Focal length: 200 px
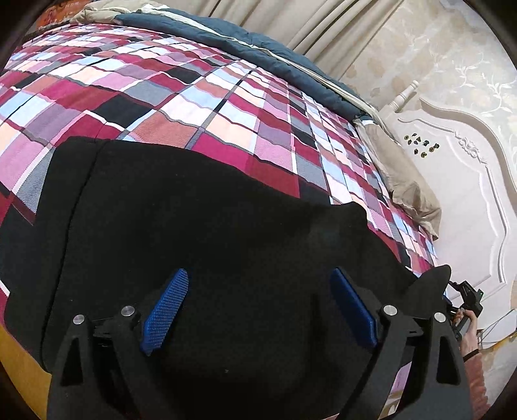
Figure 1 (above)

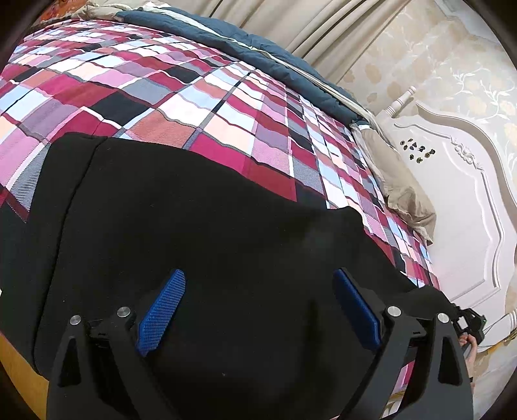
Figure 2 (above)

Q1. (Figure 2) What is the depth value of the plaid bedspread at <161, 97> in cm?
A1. 20.8 centimeters

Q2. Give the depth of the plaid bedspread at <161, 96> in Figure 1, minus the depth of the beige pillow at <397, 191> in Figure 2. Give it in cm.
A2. -28.1 centimeters

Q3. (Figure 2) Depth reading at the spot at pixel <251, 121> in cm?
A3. 30.2 centimeters

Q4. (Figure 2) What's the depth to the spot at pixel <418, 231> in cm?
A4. 58.0 centimeters

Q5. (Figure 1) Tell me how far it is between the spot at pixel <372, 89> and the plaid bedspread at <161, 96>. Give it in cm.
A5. 165.3 centimeters

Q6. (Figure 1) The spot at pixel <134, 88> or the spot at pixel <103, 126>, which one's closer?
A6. the spot at pixel <103, 126>

